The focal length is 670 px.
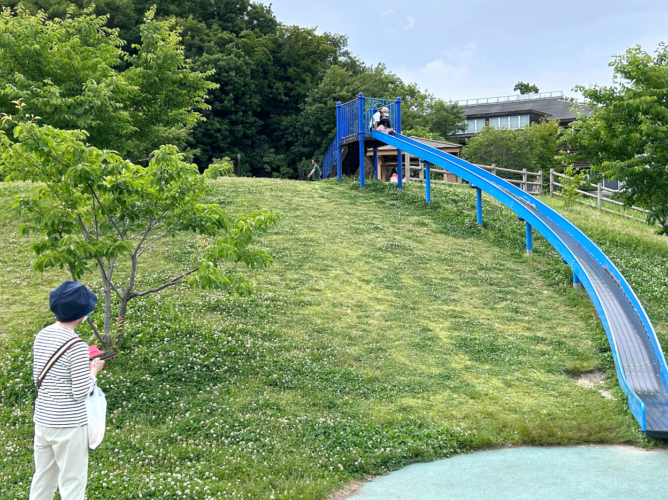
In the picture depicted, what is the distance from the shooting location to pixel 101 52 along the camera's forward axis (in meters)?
19.8

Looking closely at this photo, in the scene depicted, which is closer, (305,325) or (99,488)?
(99,488)

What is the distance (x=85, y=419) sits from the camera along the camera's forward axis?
465 centimetres

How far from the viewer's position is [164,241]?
49.4 ft

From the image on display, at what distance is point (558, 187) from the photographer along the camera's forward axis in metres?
31.9

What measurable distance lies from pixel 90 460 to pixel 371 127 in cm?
1780

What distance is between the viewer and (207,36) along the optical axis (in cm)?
4897

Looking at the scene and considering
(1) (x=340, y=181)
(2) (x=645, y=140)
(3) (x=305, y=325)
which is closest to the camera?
(3) (x=305, y=325)

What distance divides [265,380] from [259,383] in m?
0.12

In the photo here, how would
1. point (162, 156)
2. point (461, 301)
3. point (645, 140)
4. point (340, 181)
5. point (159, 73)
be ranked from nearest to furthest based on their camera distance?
point (162, 156)
point (461, 301)
point (645, 140)
point (159, 73)
point (340, 181)

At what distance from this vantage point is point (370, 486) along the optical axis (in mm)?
6713

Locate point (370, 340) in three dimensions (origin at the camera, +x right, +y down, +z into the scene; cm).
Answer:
(60, 147, 1110)

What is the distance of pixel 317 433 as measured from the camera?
776 centimetres

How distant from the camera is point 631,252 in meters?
17.4

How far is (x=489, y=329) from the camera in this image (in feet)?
39.7

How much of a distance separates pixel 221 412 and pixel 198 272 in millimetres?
1824

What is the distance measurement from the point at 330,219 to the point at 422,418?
34.8ft

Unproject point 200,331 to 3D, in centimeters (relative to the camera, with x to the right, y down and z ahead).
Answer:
(-205, 126, 1045)

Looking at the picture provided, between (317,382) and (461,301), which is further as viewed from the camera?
(461,301)

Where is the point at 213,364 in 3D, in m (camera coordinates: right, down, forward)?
(-1.67, 1.58, 9.44)

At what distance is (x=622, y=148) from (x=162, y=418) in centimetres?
1436

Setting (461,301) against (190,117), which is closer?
(461,301)

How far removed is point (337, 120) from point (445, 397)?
1731 cm
